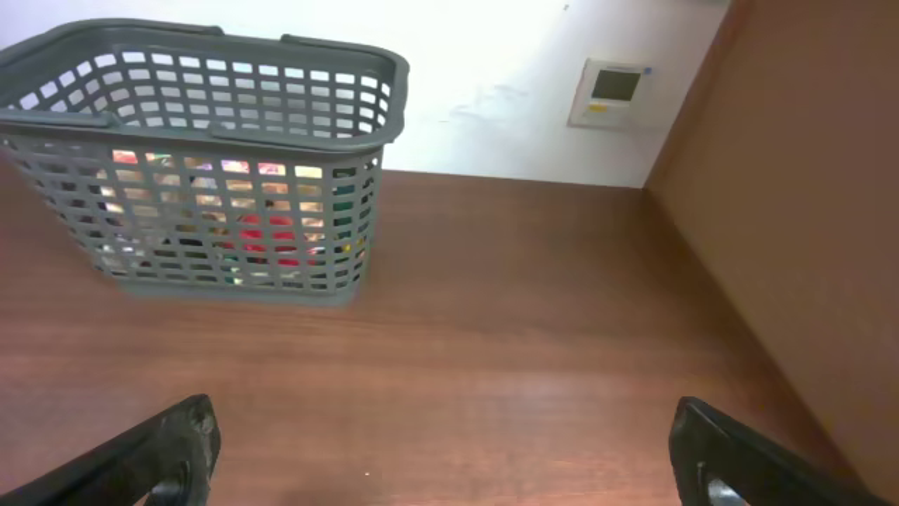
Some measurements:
From the fingertips, the distance to the basket @ (194, 138) comes to 16 in.
